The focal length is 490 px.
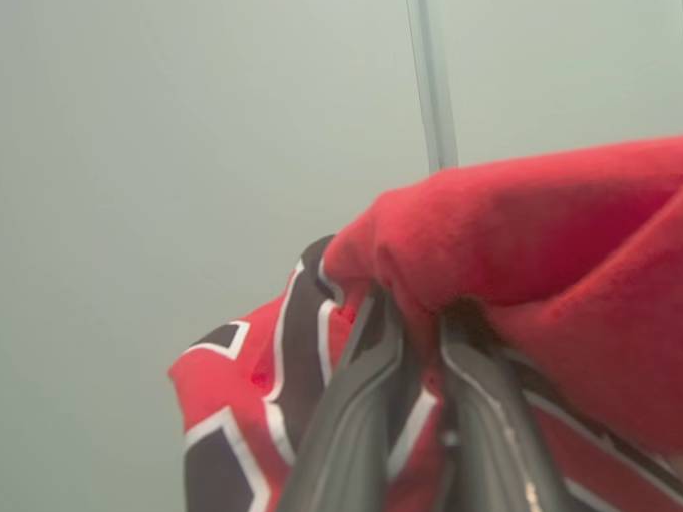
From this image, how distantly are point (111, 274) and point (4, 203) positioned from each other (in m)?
0.12

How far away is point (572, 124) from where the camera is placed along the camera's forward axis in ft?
3.12

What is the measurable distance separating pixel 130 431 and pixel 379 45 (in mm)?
605

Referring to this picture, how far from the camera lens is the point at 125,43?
0.57 meters

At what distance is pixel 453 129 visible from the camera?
80.9 centimetres

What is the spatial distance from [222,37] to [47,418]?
46.9 centimetres

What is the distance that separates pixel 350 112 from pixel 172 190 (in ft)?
0.88

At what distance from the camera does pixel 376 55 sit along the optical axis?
726mm

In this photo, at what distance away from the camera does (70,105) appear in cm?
55.6

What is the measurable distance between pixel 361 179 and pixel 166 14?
0.33m

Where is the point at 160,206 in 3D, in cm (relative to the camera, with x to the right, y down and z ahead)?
(-20.8, -5.9, 61.4)

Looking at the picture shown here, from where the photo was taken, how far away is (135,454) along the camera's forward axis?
63.0 cm

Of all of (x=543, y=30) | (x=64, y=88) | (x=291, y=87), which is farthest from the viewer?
(x=543, y=30)

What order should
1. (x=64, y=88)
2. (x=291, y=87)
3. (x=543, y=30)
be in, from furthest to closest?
1. (x=543, y=30)
2. (x=291, y=87)
3. (x=64, y=88)

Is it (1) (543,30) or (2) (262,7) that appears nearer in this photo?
(2) (262,7)

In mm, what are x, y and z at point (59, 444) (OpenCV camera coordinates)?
(-297, 200, 591)

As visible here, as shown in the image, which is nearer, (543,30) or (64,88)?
(64,88)

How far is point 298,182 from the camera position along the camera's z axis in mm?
694

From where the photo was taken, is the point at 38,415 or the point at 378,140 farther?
the point at 378,140

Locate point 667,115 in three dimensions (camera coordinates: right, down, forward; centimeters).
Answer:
(81.6, -35.1, 110.3)

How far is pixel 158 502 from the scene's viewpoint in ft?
2.12

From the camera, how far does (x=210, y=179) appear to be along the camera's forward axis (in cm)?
63.8

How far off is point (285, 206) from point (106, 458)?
1.162 feet
